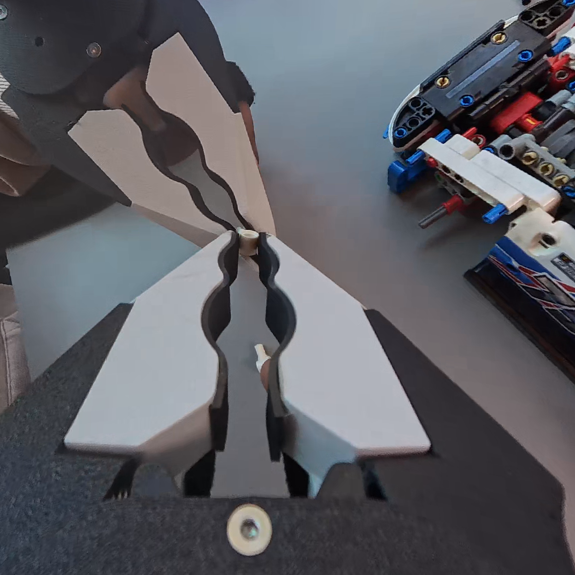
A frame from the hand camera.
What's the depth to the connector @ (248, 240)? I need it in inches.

5.6 inches.

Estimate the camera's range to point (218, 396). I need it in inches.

2.8 inches.

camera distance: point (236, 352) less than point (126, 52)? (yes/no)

No.

